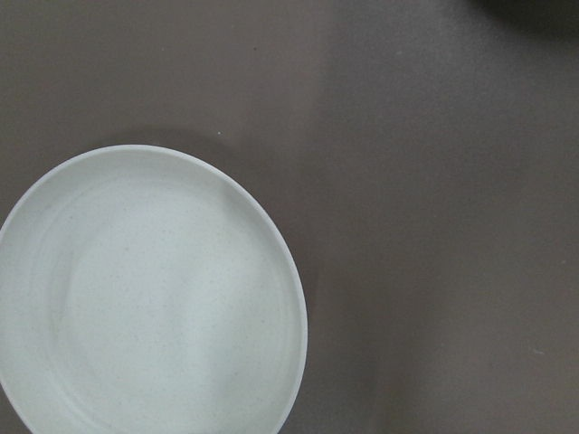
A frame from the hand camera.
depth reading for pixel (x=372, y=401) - 0.24 metres.
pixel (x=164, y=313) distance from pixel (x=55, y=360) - 0.08 metres.
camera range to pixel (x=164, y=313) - 0.26 metres.
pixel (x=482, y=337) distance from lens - 0.23 metres.
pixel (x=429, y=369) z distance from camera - 0.24 metres.
